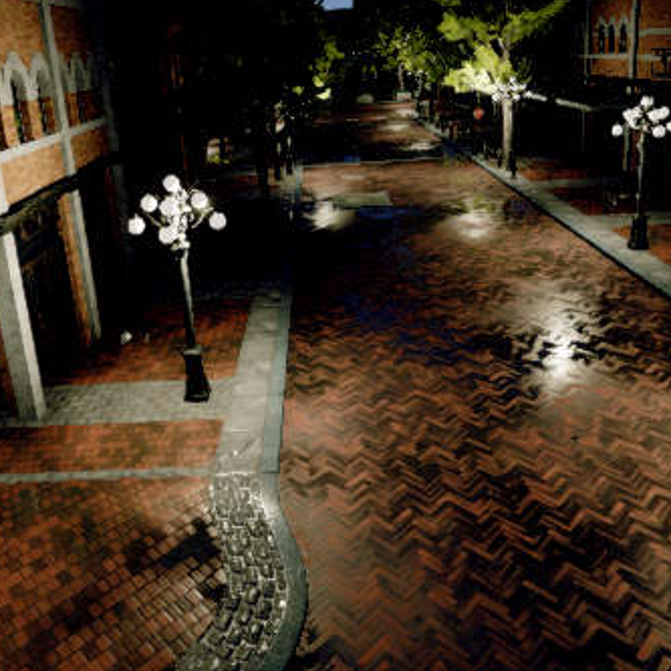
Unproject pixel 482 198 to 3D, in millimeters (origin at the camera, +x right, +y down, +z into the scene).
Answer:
(5092, -4902, 22490)

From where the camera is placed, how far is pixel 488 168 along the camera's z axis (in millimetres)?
26479

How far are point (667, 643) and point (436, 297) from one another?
8604 mm

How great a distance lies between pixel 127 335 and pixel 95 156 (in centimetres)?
402

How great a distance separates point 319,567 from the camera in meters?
7.73

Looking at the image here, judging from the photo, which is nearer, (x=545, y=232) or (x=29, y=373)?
(x=29, y=373)

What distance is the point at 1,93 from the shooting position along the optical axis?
901cm

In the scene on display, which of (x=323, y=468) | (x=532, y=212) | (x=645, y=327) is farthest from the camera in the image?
(x=532, y=212)

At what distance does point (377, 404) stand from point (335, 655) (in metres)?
4.45

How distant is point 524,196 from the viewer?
2199cm

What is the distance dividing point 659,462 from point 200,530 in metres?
5.93

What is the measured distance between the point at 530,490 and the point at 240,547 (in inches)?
144

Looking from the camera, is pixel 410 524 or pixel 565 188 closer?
pixel 410 524

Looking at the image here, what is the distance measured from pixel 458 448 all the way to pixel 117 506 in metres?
4.63

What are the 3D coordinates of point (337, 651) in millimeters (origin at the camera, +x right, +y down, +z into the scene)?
(-21, 2896, 6801)

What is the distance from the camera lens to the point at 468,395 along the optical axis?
35.5ft

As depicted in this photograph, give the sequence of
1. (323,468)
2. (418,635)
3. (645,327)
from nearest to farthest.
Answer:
(418,635) < (323,468) < (645,327)

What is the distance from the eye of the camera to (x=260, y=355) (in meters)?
12.1

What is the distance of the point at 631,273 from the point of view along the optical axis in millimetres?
15177

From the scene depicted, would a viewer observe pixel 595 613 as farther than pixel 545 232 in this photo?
No

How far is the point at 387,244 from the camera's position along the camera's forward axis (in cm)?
1822

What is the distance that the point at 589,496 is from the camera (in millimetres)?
8654

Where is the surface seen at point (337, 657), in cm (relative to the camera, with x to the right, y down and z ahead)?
(-2, 292, 675)
